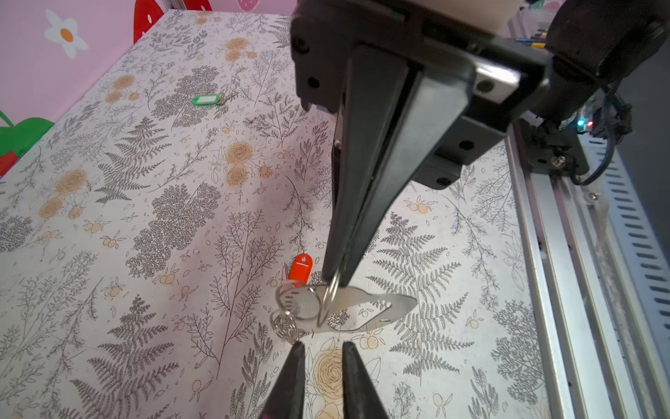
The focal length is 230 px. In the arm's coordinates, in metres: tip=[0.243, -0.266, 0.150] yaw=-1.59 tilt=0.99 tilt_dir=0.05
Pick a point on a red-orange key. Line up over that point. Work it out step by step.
Red-orange key: at (301, 268)
Spot straight below the gripper: (338, 359)
Offset right in the picture ≈ -0.039 m
Offset up in the picture ≈ 0.083 m
Picture right, in the arm's axes = (cos(yaw), sin(yaw)) = (cos(-1.59), sin(-1.59)) = (-0.019, -1.000)
Picture up, in the arm's axes = (-sin(yaw), cos(yaw)) = (1.000, -0.019)
Move = offset right × picture right + offset up × picture up = -0.039 × (-0.019, -1.000) + 0.083 × (1.000, -0.019) = (0.084, 0.037) m
New position = tip + move = (0.243, -0.266) + (0.084, 0.037) = (0.327, -0.229) m
Distance to move = √(0.084² + 0.037²) = 0.092 m
Already lined up (within 0.02 m)? 0.092 ≥ 0.02, so no
